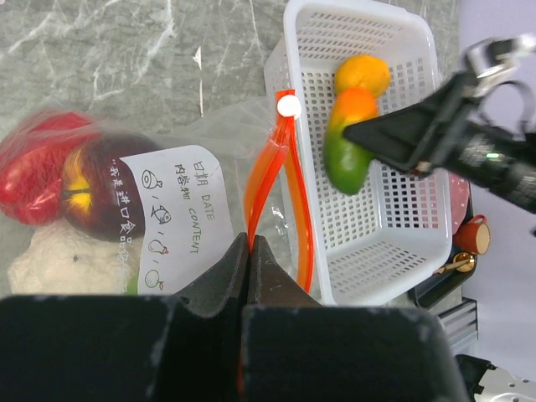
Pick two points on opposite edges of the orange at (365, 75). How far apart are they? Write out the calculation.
Real size: about 7.7 cm
Edge pixels: (336, 73), (389, 77)
Size in the image = sqrt((389 - 336)^2 + (77 - 73)^2) = 53 px
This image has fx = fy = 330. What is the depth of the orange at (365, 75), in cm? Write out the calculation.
Distance = focal length * real size / size in the image = 330 * 7.7 / 53 = 47.9 cm
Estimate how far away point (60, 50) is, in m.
0.298
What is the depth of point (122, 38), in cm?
32.8
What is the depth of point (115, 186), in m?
0.248
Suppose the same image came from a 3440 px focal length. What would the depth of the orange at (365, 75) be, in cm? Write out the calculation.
Distance = focal length * real size / size in the image = 3440 * 7.7 / 53 = 499.8 cm
